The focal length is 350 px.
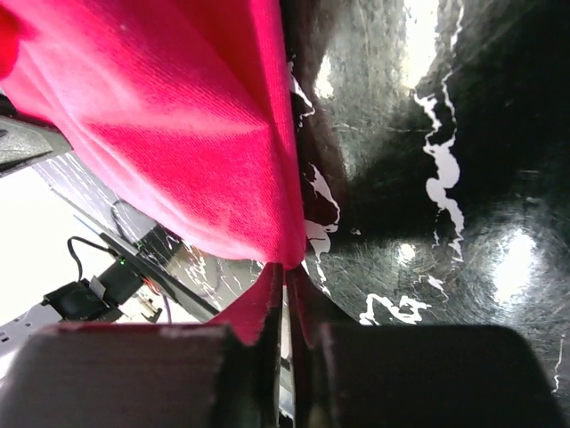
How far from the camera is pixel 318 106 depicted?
87mm

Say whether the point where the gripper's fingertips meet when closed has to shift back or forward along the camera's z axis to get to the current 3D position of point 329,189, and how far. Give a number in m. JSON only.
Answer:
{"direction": "back", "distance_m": 0.041}

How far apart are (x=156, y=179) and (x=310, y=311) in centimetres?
7.8

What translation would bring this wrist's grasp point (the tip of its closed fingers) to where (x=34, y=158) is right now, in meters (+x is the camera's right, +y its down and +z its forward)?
(-0.167, -0.059, 0.080)

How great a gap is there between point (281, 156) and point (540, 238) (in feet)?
0.216

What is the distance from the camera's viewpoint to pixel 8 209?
2.287 ft

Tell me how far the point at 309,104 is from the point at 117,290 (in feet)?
1.879

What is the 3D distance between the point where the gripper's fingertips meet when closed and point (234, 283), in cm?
12.9

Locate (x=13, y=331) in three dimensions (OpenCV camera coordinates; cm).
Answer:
(-36.6, 15.1, 46.0)

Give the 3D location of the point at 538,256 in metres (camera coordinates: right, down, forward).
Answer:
(0.055, 0.009, 0.076)

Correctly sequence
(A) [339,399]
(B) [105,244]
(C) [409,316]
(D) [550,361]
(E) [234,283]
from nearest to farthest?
(A) [339,399]
(D) [550,361]
(C) [409,316]
(E) [234,283]
(B) [105,244]

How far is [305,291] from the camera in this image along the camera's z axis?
0.337 feet

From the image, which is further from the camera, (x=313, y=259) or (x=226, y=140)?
(x=313, y=259)

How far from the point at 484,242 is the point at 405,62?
47mm

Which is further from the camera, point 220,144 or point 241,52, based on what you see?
point 220,144

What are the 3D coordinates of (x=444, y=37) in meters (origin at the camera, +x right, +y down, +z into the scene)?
(0.026, -0.030, 0.058)

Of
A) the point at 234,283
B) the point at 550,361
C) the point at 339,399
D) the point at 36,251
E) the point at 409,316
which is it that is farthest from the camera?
the point at 36,251

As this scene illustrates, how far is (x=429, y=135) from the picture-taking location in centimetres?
7.3

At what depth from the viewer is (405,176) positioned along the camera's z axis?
0.085 metres

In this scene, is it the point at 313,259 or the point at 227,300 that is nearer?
the point at 313,259

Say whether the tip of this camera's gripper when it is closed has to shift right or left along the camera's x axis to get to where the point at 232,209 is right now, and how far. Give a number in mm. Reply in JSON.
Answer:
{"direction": "left", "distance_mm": 18}

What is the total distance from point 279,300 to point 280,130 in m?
0.046

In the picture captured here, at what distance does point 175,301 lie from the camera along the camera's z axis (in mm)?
574

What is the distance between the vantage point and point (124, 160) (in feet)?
0.427

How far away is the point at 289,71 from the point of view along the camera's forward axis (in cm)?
8.5

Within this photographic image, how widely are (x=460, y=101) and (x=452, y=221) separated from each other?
0.032m

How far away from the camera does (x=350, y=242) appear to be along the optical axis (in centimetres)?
12.2
